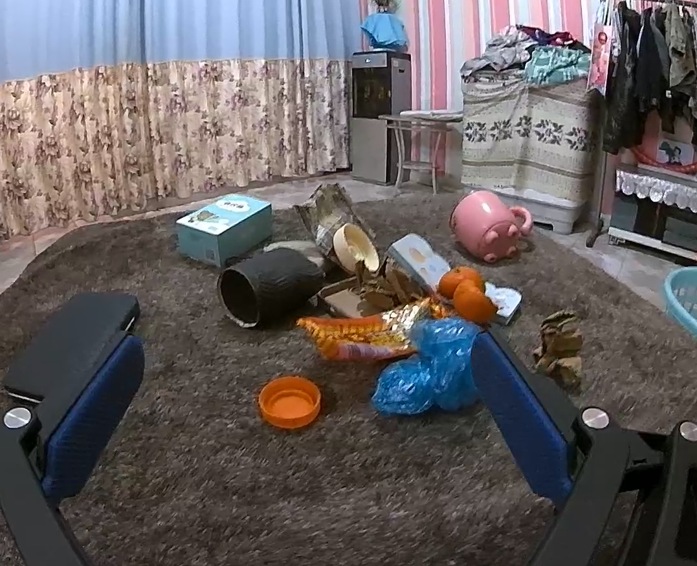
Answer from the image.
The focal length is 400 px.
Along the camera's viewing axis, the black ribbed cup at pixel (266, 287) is 332 millimetres out.
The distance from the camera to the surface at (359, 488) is 207 millimetres.
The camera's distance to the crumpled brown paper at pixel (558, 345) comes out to 281 millimetres.
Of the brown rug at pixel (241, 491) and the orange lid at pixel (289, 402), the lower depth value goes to the brown rug.
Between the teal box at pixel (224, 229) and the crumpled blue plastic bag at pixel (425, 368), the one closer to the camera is the crumpled blue plastic bag.
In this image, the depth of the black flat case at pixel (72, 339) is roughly 288 millimetres.
